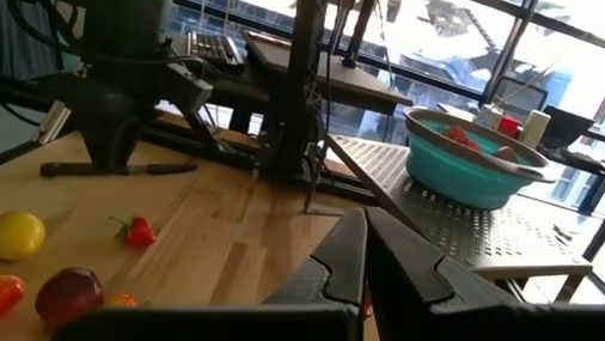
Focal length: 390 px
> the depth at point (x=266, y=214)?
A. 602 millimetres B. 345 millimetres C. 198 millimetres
A
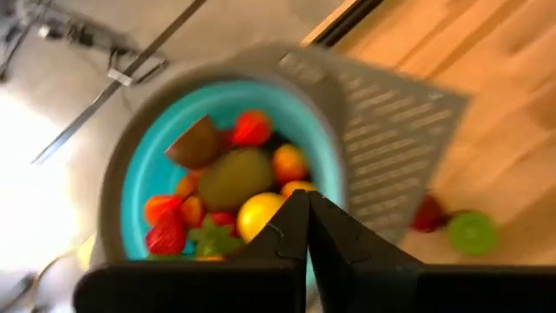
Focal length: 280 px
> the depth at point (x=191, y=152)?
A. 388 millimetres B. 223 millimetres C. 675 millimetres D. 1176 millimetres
B
